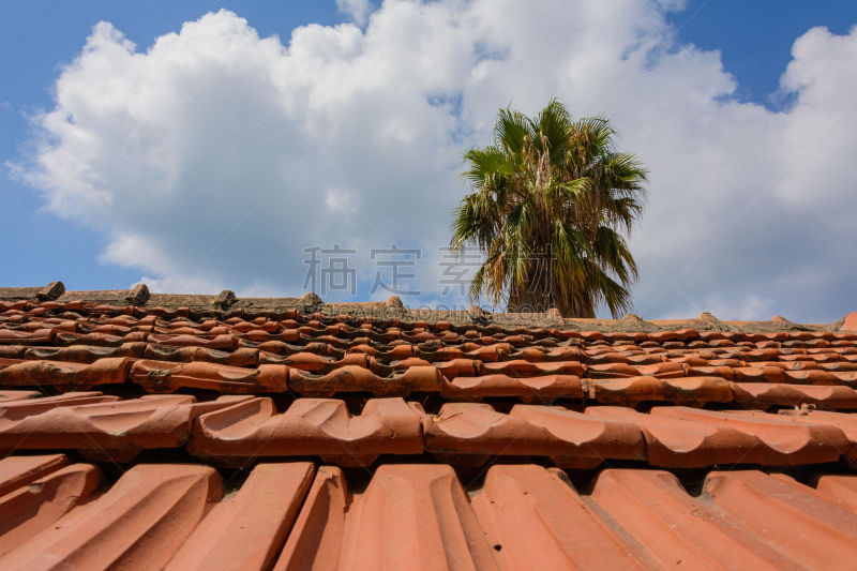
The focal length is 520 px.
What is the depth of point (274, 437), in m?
0.50
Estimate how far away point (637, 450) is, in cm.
52.9
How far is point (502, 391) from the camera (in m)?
0.72
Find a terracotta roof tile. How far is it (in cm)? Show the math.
Position in the image: (309, 431)
Edge pixels: (193, 433), (420, 429)
Apparent size = √((420 - 193)² + (433 - 429)²) = 227 px
Physical size ≈ 22.5 cm
Depth = focal length × physical size / apparent size = 520 × 22.5 / 227 = 51.5 cm
